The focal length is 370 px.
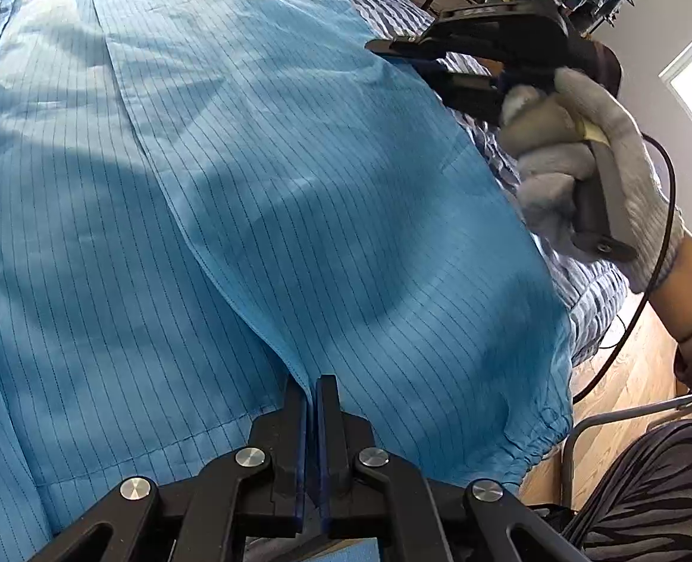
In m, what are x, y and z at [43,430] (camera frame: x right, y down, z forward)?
(-0.101, 0.051, 0.087)

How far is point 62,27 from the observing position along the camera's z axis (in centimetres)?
15.2

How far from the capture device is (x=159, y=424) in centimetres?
10.6

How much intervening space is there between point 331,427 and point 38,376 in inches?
4.02

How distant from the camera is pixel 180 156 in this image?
0.15 m

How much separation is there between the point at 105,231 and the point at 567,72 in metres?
0.26

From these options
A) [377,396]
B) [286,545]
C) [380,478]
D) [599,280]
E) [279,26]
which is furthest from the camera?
[599,280]

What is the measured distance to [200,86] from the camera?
0.18 m

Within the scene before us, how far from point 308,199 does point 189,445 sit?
4.41 inches

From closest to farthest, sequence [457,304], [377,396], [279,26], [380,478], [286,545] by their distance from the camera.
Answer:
[380,478], [286,545], [377,396], [457,304], [279,26]

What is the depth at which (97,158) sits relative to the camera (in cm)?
12.7

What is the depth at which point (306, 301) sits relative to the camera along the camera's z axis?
15.1 cm

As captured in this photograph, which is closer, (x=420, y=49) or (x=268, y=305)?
(x=268, y=305)

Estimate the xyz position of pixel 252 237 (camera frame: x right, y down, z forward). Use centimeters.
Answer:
(-3.8, -1.8, 14.8)

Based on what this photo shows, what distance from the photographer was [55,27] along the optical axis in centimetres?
14.8

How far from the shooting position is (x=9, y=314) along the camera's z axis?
9.2cm

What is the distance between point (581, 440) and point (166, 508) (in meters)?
1.08

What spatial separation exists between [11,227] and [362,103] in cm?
20.1

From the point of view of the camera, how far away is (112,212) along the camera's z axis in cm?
12.3

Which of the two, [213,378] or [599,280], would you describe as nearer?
[213,378]

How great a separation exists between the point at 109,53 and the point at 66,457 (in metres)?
0.22

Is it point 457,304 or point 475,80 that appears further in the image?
point 475,80

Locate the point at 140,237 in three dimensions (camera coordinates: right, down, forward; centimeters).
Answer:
(-7.8, -1.8, 12.7)
